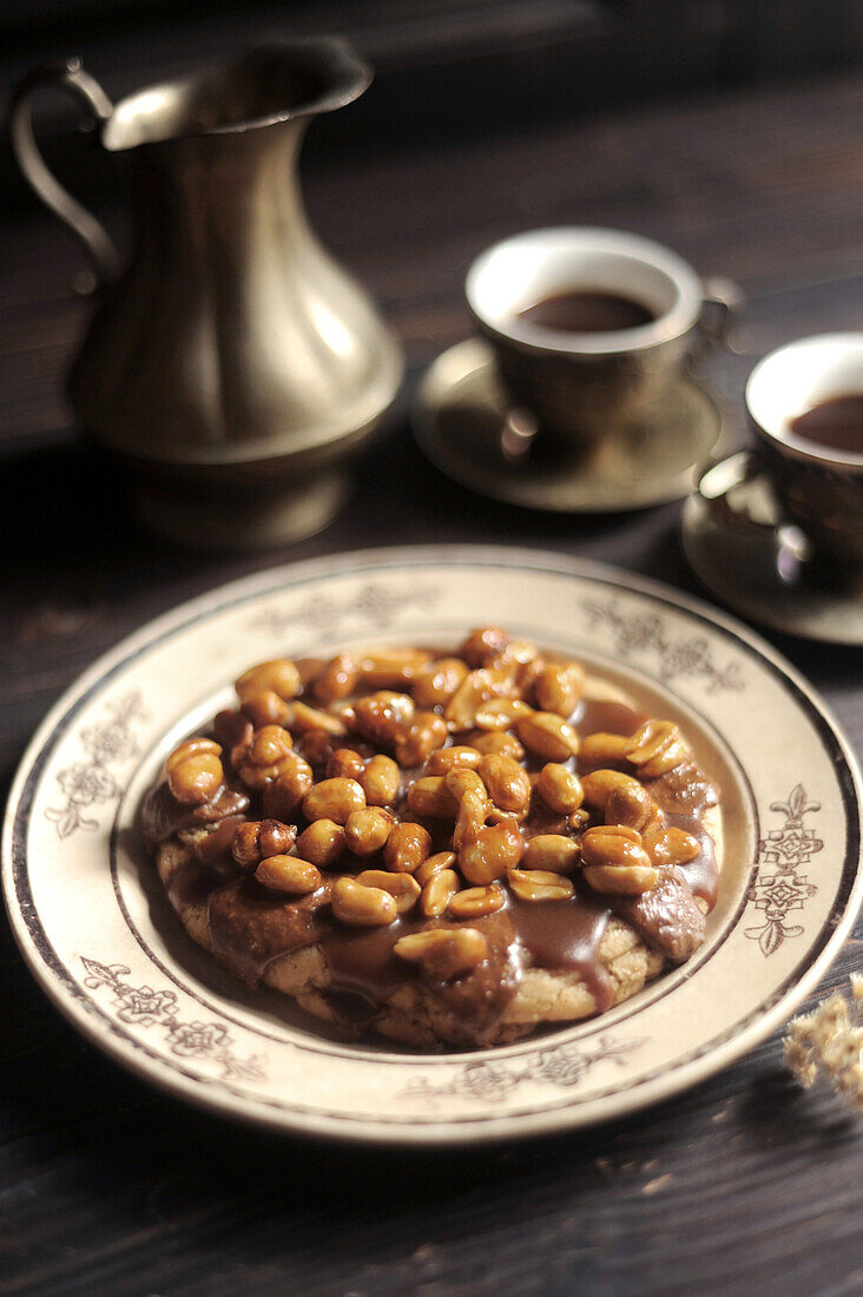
The span of the saucer @ 553,466 along its longest direction is 80 mm.
The estimate for the length of the caramel-coated peanut @ 442,950 is 17 mm.
The real width of the espresso cup @ 581,357 is roughly 59 mm.
The span of the caramel-coated peanut @ 442,950 from edge to edge is 10 mm.
The espresso cup @ 581,357 lies at a distance from the brass pitcher @ 221,300 of about 90 mm.
From the camera's viewpoint, the closer of the caramel-coated peanut @ 442,950 and the espresso cup @ 581,357 is the caramel-coated peanut.
